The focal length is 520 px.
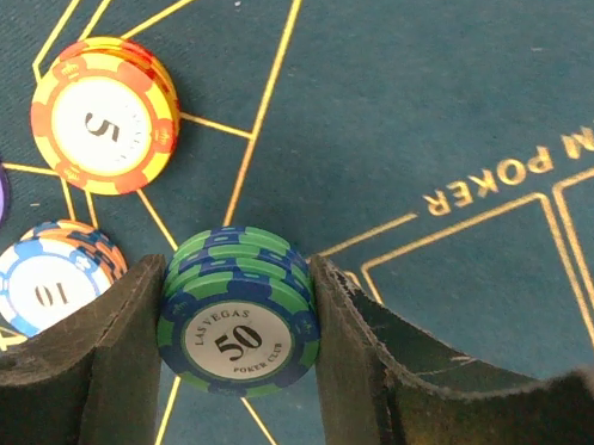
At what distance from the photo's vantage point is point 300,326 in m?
0.127

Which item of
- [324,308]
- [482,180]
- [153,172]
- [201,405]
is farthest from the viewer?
[201,405]

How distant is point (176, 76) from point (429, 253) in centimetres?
9.8

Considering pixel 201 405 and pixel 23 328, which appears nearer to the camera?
pixel 23 328

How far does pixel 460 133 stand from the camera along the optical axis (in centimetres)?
15.7

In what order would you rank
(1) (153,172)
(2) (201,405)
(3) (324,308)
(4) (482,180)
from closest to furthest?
(3) (324,308), (1) (153,172), (4) (482,180), (2) (201,405)

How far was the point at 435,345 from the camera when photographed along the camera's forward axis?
88 millimetres

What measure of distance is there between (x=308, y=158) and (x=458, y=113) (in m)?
0.045

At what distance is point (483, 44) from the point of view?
0.481 ft

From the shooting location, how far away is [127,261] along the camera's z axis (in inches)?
6.80

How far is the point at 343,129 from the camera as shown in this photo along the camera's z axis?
0.510ft

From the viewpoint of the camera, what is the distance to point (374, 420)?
7.7 centimetres

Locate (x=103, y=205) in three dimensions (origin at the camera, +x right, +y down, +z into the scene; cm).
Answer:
(-6.3, -0.5, 16.4)

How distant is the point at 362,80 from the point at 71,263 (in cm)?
10.3

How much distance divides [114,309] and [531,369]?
0.514ft

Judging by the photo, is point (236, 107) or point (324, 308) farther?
point (236, 107)

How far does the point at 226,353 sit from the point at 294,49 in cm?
8.5

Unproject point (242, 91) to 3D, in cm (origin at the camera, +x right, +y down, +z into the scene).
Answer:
(-1.6, -3.8, 15.0)

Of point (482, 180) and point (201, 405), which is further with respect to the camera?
point (201, 405)

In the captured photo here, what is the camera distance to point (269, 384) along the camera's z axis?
0.444 feet

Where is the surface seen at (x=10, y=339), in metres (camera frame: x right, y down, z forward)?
(-0.108, 0.044, 0.186)

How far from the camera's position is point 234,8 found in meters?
0.140

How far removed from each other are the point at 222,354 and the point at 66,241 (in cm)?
6.3
